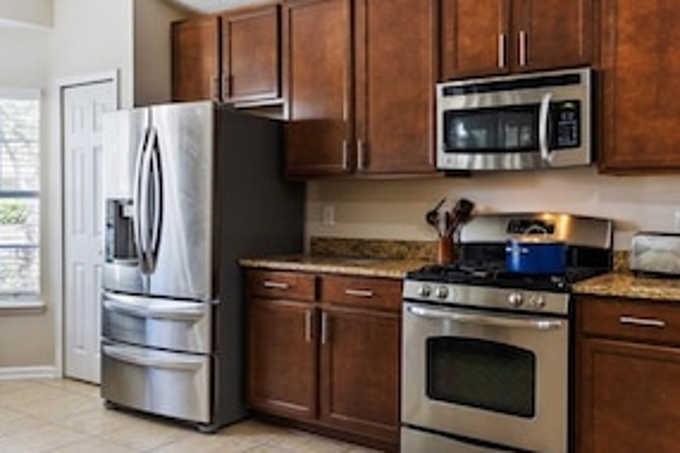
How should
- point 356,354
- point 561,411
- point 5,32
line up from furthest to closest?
point 5,32, point 356,354, point 561,411

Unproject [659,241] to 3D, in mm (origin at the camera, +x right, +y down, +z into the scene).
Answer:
(1384, 64, 2910)

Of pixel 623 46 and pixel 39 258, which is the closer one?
pixel 623 46

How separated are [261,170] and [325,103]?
1.77ft

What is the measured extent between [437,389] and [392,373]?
317 millimetres

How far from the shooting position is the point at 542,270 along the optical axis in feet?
10.3

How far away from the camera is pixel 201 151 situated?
376cm

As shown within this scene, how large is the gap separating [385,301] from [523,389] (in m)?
0.82

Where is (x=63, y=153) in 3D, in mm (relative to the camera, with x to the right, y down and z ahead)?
(-1922, -518, 4970)

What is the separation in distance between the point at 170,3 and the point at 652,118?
3209 mm

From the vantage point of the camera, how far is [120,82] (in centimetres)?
452

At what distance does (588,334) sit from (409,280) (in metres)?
0.84

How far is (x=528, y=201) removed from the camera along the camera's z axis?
11.6ft

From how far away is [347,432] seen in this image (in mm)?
3629

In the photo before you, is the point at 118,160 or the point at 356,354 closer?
the point at 356,354

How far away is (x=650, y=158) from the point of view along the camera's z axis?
286 centimetres

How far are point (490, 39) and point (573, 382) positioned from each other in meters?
1.64

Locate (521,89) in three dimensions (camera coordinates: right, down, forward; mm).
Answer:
(846, -640, 3145)

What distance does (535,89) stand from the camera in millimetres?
3103

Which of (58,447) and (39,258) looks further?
(39,258)

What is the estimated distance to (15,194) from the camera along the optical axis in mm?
5058

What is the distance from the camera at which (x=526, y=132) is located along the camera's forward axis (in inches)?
123

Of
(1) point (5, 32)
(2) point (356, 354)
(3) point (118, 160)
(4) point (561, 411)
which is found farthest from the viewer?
(1) point (5, 32)
